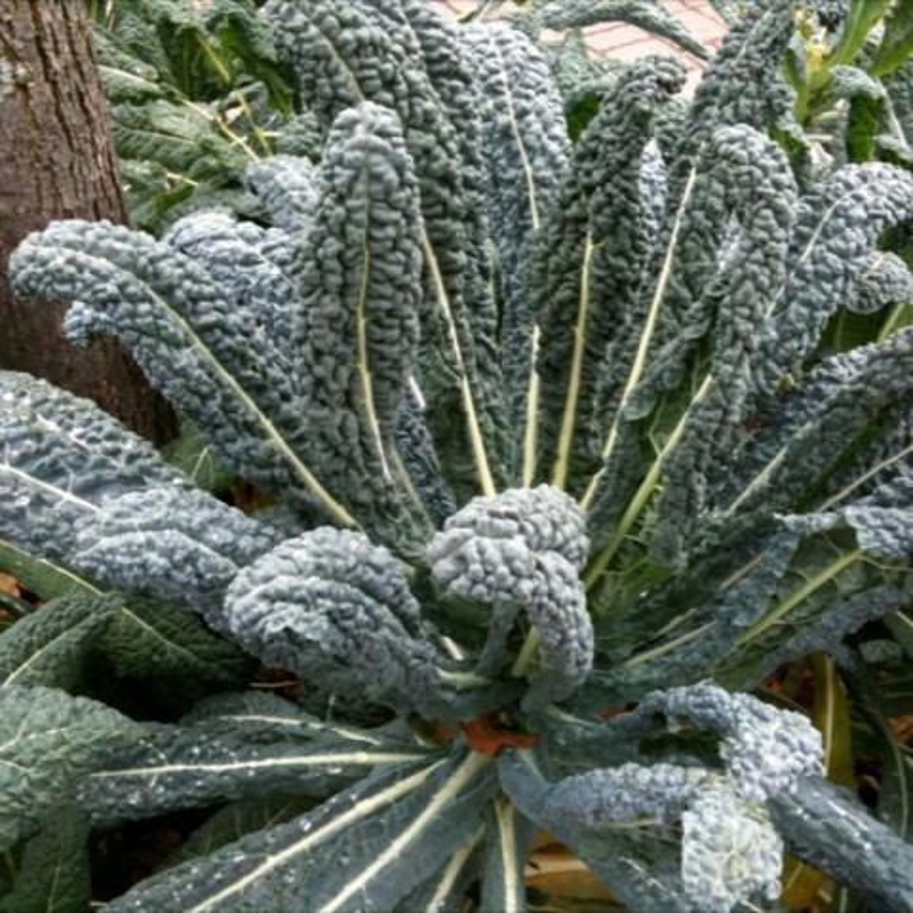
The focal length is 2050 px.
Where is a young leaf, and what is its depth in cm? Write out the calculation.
Location: (518, 193)
Edge pixels: (514, 29), (529, 482)
Size in the image = √((529 - 514)² + (482 - 29)²) = 453 px
True size ≈ 27.0 cm
Depth = focal length × true size / size in the image = 2050 × 27.0 / 453 = 122.2 cm
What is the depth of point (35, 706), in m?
1.089
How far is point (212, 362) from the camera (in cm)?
110.4
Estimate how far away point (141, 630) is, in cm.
122.7
